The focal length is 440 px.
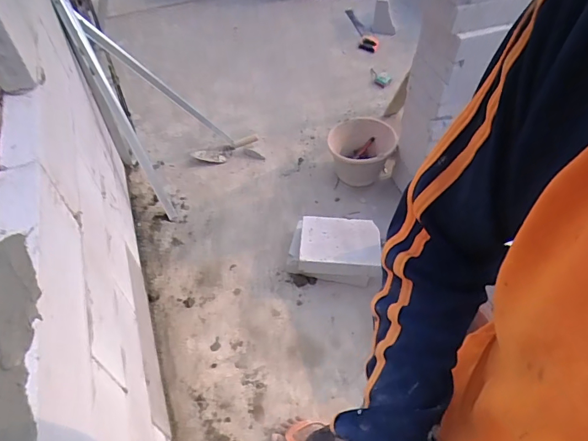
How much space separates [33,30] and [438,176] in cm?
118.2

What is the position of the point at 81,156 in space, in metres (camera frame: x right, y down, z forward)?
(-0.597, -0.179, 1.228)

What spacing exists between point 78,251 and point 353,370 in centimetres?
93.1

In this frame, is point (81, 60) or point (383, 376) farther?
point (81, 60)

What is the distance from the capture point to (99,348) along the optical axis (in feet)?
2.83

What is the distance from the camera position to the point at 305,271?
1.61 m

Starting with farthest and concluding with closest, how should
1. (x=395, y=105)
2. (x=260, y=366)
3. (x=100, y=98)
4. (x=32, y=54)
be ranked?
(x=395, y=105) → (x=100, y=98) → (x=260, y=366) → (x=32, y=54)

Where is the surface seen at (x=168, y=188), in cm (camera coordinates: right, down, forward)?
(-58.4, -15.0, 203.0)

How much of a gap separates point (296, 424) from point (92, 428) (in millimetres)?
741

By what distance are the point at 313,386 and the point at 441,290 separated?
115.5 centimetres

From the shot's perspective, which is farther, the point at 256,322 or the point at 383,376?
the point at 256,322

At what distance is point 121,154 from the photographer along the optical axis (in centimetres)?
198.2

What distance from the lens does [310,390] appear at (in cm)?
141.8

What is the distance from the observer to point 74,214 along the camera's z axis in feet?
3.17

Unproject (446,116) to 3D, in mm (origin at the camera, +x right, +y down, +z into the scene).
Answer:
(535, -366, 1529)

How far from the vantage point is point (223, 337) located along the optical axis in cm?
153.3

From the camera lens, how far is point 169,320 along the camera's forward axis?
61.83 inches

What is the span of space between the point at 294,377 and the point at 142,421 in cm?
54.3

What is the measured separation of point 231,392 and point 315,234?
609 mm

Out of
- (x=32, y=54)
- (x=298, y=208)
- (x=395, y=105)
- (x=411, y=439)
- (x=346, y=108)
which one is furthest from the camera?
(x=346, y=108)

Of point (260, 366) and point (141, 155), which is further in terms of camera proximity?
point (141, 155)

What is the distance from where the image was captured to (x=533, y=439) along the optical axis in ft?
0.79

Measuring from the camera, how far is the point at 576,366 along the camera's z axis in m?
0.21
